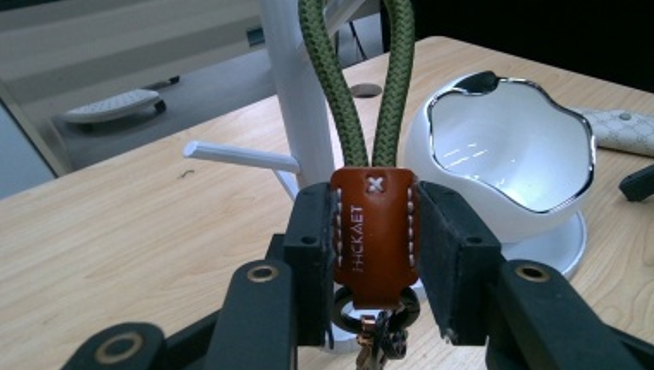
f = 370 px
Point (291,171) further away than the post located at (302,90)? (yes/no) Yes.
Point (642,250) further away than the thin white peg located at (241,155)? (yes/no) Yes.
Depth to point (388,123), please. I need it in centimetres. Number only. 10.0
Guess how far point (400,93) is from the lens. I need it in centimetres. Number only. 10.0
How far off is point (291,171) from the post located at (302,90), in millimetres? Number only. 39
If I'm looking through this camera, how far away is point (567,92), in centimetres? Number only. 47.9
